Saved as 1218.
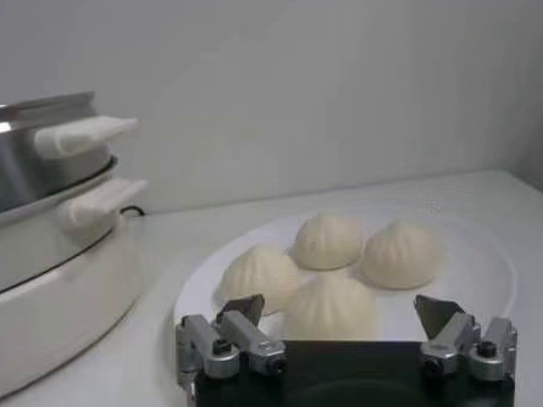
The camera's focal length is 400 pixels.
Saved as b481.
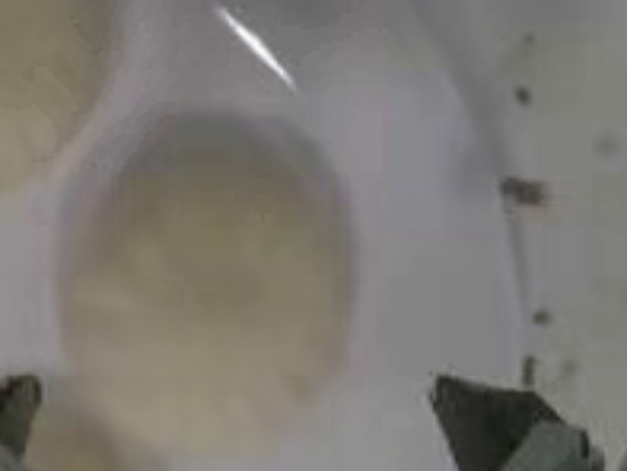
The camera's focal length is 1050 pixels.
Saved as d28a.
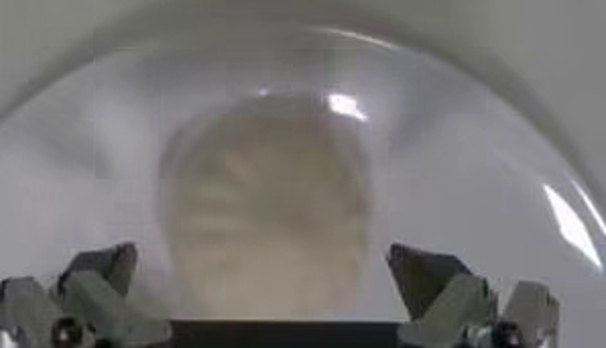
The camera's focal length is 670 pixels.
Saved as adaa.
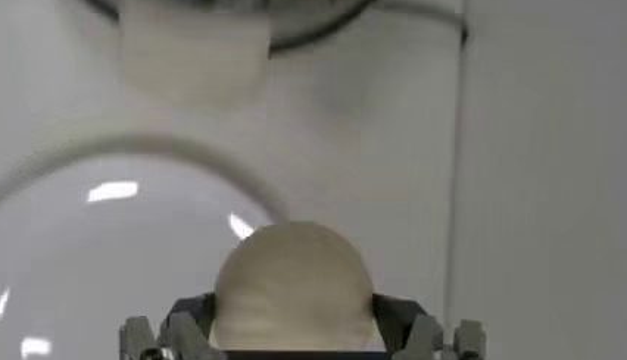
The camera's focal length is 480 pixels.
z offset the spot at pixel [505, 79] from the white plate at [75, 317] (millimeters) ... 181
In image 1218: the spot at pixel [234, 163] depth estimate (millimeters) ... 705
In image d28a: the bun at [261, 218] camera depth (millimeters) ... 264
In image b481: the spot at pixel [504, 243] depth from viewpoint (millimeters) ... 307
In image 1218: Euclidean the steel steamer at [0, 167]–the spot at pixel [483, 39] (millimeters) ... 635
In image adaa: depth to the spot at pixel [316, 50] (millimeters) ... 509
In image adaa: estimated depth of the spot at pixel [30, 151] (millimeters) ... 403
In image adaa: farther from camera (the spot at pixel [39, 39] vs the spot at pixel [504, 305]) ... spot at pixel [504, 305]
